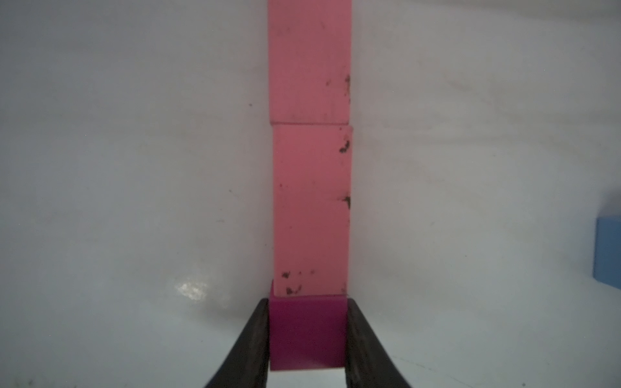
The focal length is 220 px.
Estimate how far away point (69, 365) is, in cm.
9.2
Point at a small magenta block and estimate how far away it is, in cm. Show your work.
Pixel: (307, 330)
Opposite edges: (307, 296), (309, 369)
Size in the image = √((309 − 307)² + (369 − 296)²) = 73 px
True size ≈ 2.7 cm
Depth = focal length × true size ÷ size in the image = 220 × 2.7 ÷ 73 = 8.1 cm
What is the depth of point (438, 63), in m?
0.090
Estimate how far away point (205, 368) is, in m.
0.098
